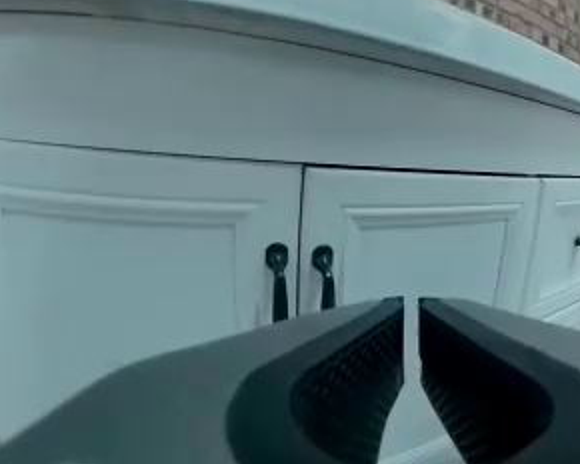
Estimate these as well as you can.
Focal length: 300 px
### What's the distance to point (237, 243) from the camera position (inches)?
10.0 in

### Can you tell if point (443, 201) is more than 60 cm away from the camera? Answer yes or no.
No

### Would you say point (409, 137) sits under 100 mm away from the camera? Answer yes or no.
No

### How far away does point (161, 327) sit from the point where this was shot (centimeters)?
27.0 cm

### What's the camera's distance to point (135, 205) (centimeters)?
23.6 cm

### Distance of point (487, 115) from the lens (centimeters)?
24.3 cm

